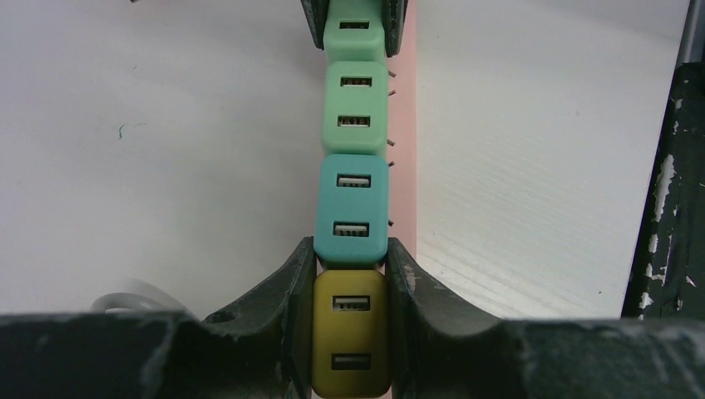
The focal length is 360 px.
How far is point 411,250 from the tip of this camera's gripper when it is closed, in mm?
57

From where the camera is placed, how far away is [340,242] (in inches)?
4.80

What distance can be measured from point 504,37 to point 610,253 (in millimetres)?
158

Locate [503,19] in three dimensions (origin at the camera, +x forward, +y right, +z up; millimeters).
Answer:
(256, 104, 130)

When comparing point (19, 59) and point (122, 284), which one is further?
point (19, 59)

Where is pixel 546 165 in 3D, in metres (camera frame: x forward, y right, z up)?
(0.218, 0.115, 0.022)

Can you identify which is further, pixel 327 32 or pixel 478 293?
pixel 478 293

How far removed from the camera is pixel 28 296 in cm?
18.8

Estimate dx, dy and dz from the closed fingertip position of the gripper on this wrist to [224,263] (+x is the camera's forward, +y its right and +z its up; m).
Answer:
(0.046, -0.071, -0.015)

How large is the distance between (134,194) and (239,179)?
0.201 feet

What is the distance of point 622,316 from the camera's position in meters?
0.190

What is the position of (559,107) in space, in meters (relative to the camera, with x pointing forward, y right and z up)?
(0.232, 0.131, 0.061)

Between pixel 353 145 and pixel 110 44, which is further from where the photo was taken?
pixel 110 44

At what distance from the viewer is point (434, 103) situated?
0.231 metres

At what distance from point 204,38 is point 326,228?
7.77 inches

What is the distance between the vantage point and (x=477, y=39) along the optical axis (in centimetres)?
24.9

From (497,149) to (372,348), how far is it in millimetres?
157

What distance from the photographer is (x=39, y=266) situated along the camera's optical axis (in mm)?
193

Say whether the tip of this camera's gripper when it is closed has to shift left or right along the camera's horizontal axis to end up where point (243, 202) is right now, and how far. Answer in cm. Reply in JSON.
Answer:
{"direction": "left", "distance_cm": 6.4}

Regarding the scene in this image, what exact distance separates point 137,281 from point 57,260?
0.047 m

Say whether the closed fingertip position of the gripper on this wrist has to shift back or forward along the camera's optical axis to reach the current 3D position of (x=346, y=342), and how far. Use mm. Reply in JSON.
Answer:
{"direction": "back", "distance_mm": 36}

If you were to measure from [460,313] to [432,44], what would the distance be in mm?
219

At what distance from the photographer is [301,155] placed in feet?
0.713

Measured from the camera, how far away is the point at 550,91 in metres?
0.236

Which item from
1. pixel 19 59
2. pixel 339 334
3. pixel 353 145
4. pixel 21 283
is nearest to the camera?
pixel 339 334

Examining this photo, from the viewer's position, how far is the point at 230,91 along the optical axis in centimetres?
23.2

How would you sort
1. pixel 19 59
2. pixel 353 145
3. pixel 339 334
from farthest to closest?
pixel 19 59
pixel 353 145
pixel 339 334
